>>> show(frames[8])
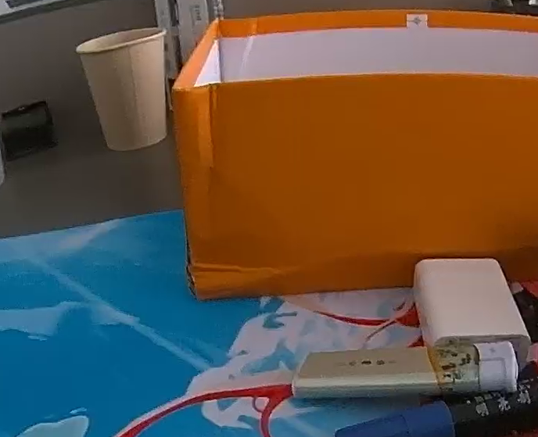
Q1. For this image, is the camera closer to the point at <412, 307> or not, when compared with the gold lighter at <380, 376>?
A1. No.

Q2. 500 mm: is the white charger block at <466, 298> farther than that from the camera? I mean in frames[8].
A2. No.

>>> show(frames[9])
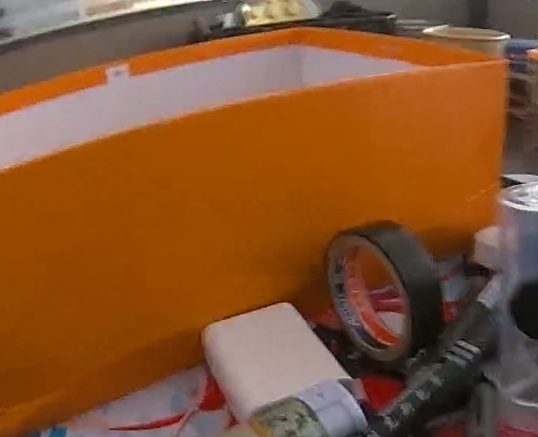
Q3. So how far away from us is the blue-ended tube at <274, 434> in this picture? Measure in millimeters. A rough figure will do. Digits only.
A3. 167

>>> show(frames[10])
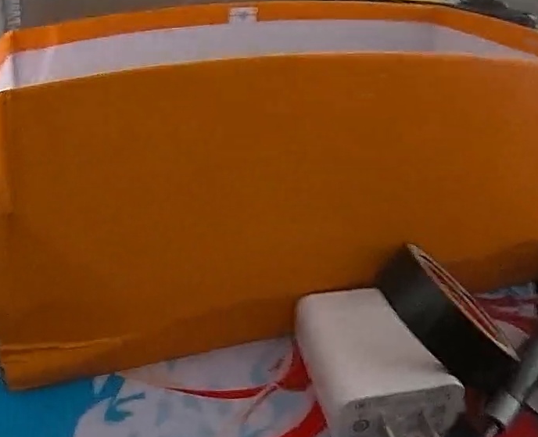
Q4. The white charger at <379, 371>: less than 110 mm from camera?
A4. No.

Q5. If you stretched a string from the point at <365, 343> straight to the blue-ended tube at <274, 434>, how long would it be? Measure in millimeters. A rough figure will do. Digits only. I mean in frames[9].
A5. 74

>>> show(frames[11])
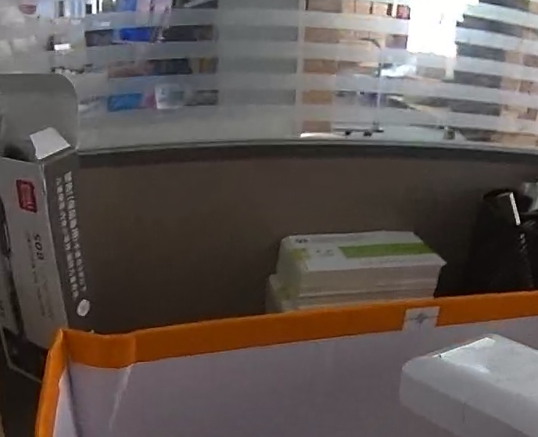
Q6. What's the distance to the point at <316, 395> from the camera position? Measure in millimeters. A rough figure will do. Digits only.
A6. 230

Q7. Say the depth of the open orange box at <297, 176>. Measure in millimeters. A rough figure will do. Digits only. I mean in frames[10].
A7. 187

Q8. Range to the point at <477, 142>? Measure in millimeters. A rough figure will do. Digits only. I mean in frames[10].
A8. 203

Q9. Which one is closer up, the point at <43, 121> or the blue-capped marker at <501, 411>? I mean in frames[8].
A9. blue-capped marker at <501, 411>

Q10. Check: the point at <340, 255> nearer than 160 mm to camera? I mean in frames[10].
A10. No.

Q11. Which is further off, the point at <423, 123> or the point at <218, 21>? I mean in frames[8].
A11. point at <218, 21>

